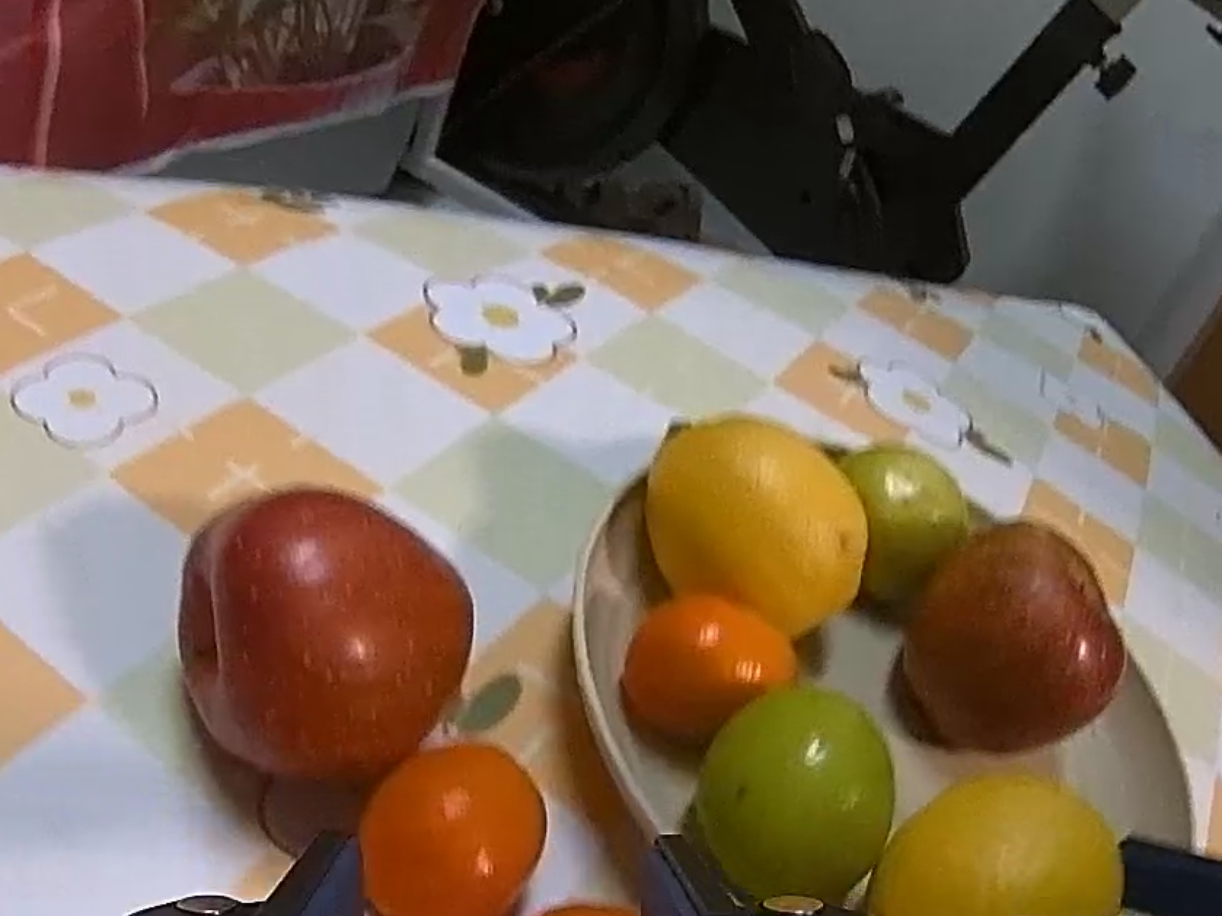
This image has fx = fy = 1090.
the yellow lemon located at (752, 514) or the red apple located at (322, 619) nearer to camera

red apple

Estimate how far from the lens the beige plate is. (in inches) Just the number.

11.6

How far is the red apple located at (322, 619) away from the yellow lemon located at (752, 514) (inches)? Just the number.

4.6

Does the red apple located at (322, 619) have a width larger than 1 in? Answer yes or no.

yes

